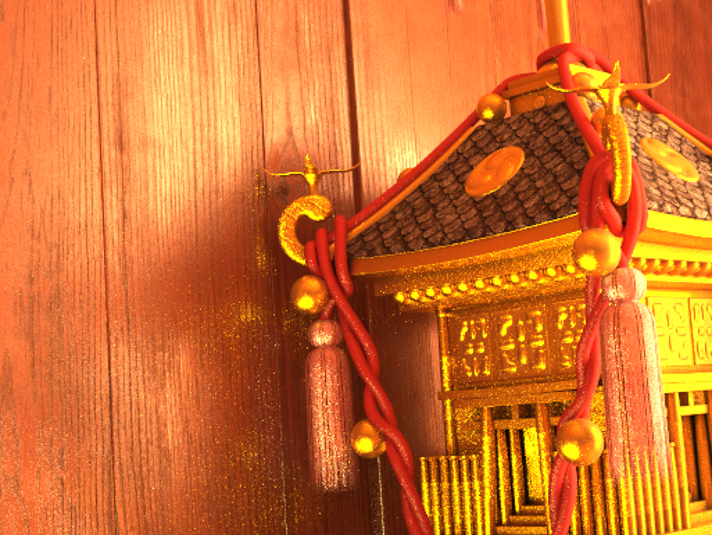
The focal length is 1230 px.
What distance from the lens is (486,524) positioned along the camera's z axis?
1557 mm

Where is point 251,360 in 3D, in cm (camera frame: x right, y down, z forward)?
(-14, 13, 167)

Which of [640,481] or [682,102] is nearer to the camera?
[640,481]

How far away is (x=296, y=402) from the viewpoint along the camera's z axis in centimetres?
171

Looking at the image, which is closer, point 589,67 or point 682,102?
point 589,67

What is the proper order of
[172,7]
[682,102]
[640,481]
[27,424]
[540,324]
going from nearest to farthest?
[640,481] → [27,424] → [540,324] → [172,7] → [682,102]

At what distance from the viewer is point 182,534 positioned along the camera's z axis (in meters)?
1.56

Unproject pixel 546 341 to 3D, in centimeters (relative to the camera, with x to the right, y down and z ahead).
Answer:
(24, 9, 154)

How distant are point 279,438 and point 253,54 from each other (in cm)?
53

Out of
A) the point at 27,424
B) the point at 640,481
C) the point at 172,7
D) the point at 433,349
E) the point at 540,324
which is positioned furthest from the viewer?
the point at 433,349

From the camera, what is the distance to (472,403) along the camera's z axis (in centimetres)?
159

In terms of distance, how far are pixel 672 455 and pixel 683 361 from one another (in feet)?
0.50

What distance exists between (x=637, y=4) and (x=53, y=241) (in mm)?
1405

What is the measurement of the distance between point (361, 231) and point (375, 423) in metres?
0.27

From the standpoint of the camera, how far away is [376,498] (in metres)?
1.78

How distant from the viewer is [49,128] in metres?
1.51

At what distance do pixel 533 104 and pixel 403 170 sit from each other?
205mm

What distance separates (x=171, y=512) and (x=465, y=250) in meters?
0.49

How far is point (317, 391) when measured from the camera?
1.65m

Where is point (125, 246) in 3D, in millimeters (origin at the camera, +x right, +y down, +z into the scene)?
(-286, -26, 1562)

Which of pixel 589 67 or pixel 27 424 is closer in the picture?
pixel 27 424

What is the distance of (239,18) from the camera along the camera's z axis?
5.69 ft

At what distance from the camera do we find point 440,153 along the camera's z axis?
1.70 meters
